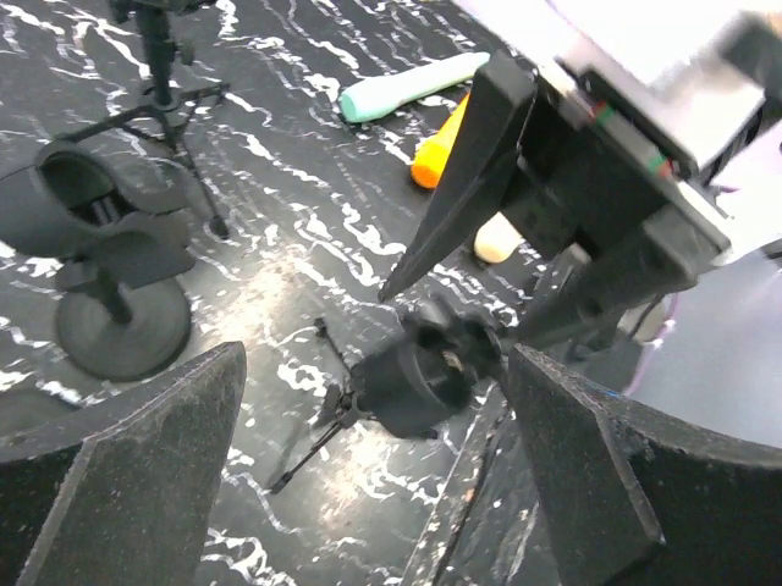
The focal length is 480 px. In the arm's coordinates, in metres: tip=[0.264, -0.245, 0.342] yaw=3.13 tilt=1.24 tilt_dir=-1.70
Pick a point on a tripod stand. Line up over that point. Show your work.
Tripod stand: at (161, 103)
Spot straight below the gripper: (264, 429)
Offset right in the image ≈ -0.119 m
Offset up in the image ≈ 0.259 m
Image right, in the arm's axes = (cos(yaw), sin(yaw)) = (cos(3.13), sin(3.13)) = (-1.000, 0.012)
Image up, in the arm's axes = (-sin(yaw), cos(yaw)) = (-0.012, -1.000)
Move = offset right * image right + offset up * image up = -0.119 * (-1.000, 0.012) + 0.259 * (-0.012, -1.000) = (0.116, -0.260) m
New position = tip + move = (0.264, -0.245) + (0.116, -0.260) = (0.380, -0.505) m
Length of the move = sqrt(0.116^2 + (-0.260)^2) = 0.285 m
Lined up already (within 0.02 m)? 0.285 >= 0.02, so no
